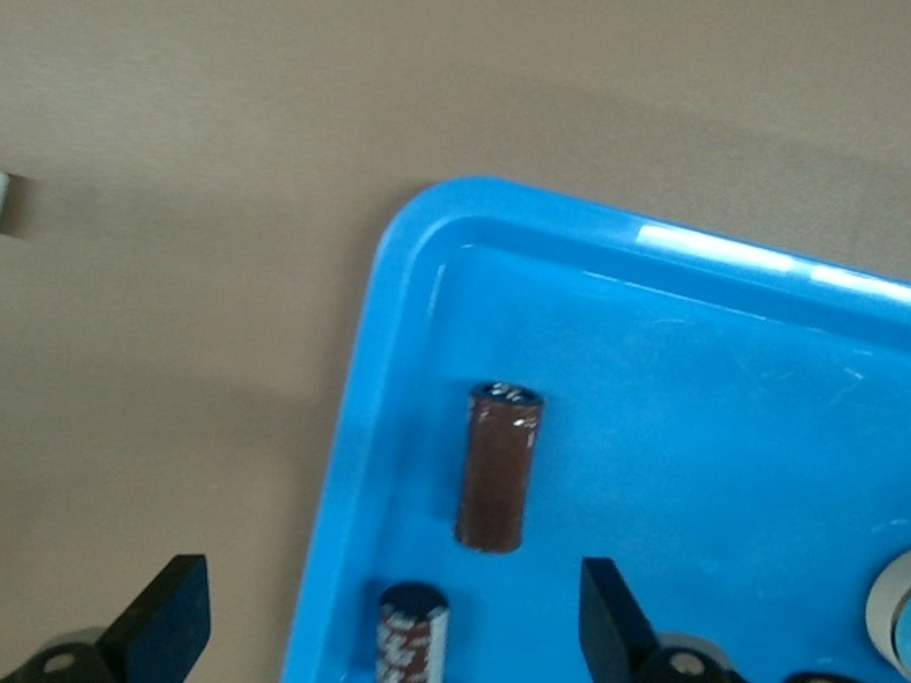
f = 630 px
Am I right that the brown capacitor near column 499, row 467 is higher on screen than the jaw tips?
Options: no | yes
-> yes
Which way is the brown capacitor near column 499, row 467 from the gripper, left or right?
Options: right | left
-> right
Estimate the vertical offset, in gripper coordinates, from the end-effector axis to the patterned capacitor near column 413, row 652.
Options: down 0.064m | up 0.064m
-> down 0.064m
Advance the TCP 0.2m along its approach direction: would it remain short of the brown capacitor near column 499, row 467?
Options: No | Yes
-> No
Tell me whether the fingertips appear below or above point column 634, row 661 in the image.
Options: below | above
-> above
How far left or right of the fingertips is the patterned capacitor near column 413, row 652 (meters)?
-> Right 0.002m
